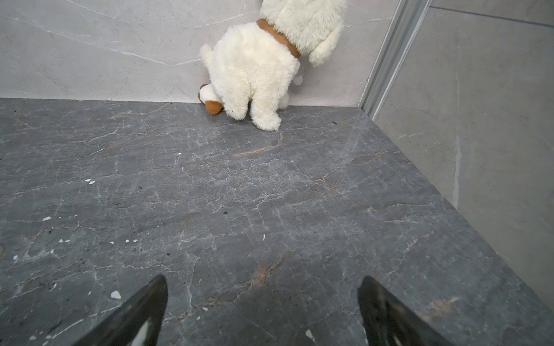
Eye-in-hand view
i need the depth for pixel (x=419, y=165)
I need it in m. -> 0.376 m from the camera.
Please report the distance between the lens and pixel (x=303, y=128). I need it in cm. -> The camera is 36.8 cm from pixel (x=303, y=128).
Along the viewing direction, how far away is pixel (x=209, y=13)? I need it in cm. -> 33.8 cm.
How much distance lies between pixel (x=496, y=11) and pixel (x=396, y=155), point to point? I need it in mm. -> Best guess: 211 mm.
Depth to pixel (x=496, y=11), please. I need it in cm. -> 26.5 cm or so.
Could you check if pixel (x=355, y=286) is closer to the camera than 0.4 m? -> yes
